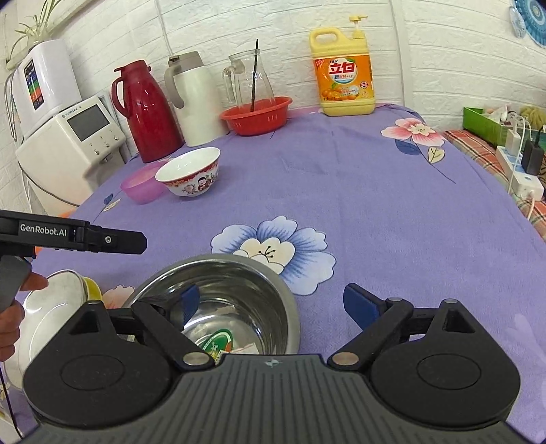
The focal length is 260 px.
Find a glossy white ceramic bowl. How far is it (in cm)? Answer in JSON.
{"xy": [192, 164], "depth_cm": 43.4}
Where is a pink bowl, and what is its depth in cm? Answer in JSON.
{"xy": [141, 185], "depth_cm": 39.6}
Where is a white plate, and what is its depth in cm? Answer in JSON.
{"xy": [63, 306], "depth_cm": 20.4}
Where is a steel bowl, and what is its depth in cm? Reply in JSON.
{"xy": [245, 298], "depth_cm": 19.2}
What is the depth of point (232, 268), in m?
0.190
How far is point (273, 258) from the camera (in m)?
0.253
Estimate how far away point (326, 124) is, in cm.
55.9
